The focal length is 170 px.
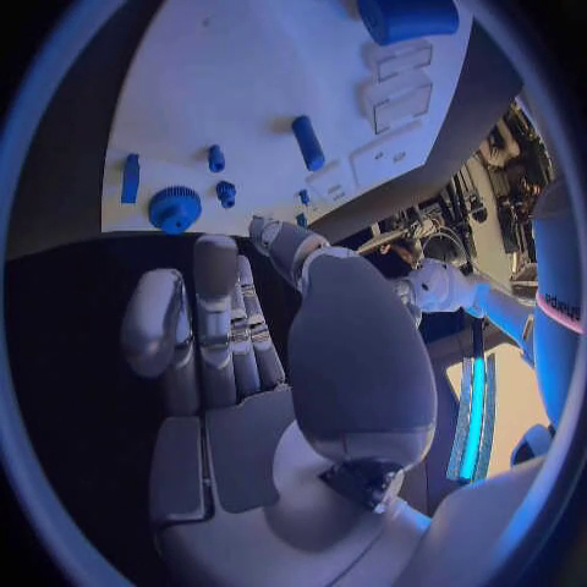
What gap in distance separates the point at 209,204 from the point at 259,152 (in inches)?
3.33

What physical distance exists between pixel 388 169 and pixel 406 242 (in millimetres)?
1591

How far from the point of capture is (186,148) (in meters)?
0.090

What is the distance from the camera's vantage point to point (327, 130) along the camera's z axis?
130mm

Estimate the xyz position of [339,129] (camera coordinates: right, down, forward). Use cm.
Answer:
(5.1, -13.5, 13.3)

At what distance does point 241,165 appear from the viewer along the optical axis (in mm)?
137

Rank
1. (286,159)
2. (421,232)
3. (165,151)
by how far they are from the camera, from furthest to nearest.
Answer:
(421,232)
(286,159)
(165,151)

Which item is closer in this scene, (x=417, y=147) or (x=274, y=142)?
(x=274, y=142)

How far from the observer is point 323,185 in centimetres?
22.7

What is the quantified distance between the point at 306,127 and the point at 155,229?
0.195m

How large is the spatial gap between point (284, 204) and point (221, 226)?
10.6cm

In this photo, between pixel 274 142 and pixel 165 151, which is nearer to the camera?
pixel 165 151

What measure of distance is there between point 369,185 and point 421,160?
11.7cm

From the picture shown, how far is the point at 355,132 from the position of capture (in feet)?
0.469

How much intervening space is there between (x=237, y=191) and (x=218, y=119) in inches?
3.75

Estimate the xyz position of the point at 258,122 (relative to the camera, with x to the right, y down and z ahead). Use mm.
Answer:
(-23, -103, 99)

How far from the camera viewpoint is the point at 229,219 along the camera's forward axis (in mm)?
230

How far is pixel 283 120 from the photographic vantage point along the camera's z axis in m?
0.103

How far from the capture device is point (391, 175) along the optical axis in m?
0.259

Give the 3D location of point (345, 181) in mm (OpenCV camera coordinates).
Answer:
(92, -146, 237)

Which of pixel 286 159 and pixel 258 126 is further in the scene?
pixel 286 159

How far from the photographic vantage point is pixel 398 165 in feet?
0.740

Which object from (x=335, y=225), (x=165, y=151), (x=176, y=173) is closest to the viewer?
(x=165, y=151)
